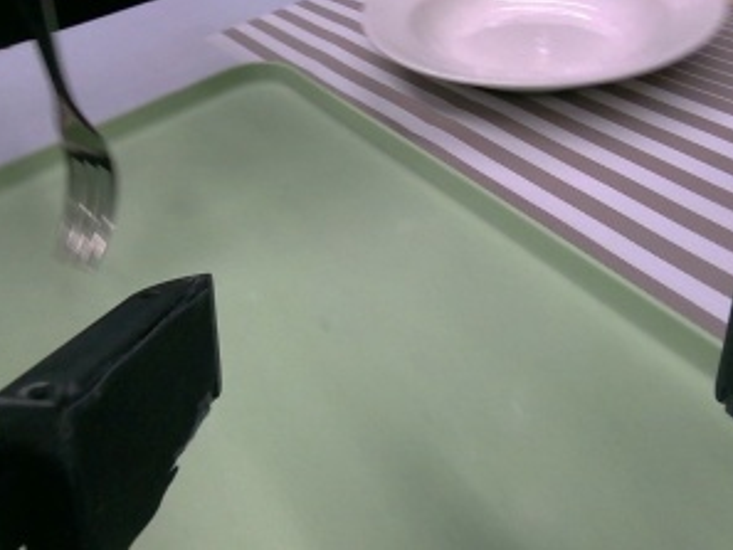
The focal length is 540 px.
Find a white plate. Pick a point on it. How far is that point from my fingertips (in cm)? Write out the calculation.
Where the fingertips would meet: at (456, 285), depth: about 11.2 cm
White plate: at (544, 25), depth: about 35.9 cm
Forward = object depth - fingertip depth = 35.9 - 11.2 = 24.7 cm
Right of the fingertips: about 7.9 cm
Down from the fingertips: about -15.9 cm
Straight-line distance = sqrt(forward^2 + right^2 + down^2) = sqrt(24.7^2 + 7.9^2 + (-15.9)^2) = 30.4 cm
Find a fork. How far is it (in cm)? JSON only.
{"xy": [85, 230], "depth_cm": 26.9}
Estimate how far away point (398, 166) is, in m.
0.275
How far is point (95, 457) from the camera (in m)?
0.058
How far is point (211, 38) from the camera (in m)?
0.418
